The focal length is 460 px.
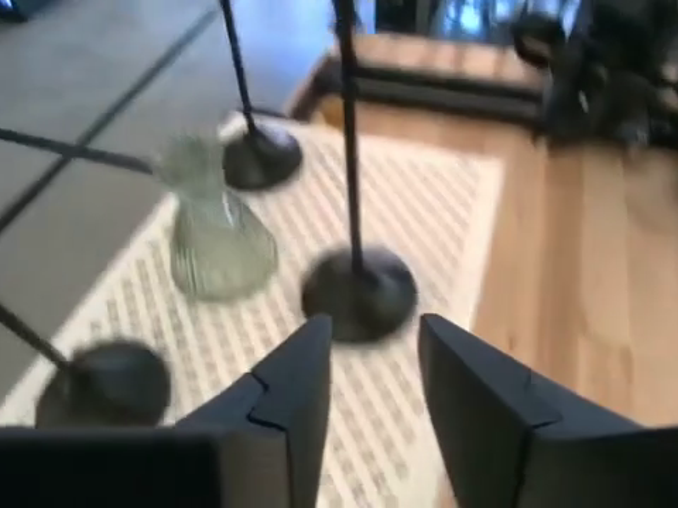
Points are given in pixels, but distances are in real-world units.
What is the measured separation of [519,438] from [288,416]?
0.031 meters

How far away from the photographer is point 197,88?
7.098 feet

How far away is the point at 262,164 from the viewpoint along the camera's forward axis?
0.331 meters

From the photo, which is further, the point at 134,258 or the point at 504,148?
the point at 504,148

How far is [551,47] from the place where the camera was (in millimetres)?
398

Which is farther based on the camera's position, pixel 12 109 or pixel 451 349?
pixel 12 109

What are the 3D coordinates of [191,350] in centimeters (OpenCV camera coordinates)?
(-8.5, 5.6, 26.2)

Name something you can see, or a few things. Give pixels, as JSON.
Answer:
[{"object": "clear glass holder", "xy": [216, 243]}]

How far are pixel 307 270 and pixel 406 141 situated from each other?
37.6 cm

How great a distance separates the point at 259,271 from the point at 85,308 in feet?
0.363

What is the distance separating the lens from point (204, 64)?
7.516 ft

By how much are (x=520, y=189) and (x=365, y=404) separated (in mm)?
402

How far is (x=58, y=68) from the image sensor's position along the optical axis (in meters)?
2.335

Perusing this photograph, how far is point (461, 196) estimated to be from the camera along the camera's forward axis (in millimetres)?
324

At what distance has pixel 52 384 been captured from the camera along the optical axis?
23.7 centimetres

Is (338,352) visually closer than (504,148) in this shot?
Yes

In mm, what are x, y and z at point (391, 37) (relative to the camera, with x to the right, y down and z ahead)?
(88, -362, 766)

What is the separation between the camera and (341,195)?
0.334m
